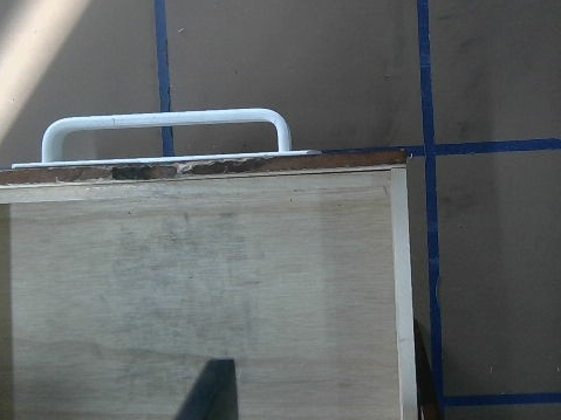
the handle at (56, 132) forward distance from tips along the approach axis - 20.6 cm
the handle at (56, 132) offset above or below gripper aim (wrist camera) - up 6.1 cm
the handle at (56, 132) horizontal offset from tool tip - left 21.4 cm
